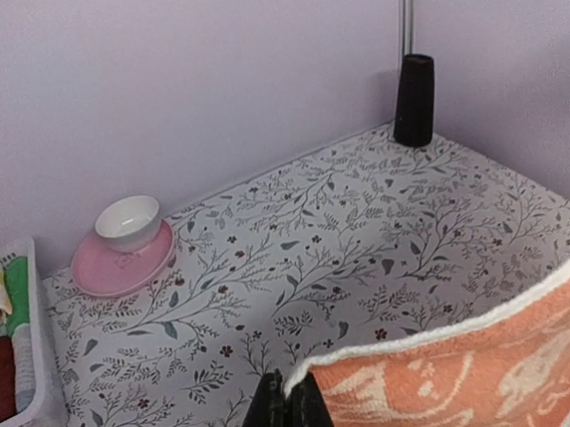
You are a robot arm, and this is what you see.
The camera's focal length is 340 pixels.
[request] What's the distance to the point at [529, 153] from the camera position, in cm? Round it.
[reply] That's 65 cm.
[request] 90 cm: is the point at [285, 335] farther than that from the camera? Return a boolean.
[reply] False
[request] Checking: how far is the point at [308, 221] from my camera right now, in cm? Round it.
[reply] 59 cm, roughly.
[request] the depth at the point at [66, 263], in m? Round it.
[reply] 0.56 m or so.
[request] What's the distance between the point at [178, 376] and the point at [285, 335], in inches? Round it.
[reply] It's about 6 in.
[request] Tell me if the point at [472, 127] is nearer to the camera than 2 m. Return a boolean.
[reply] True
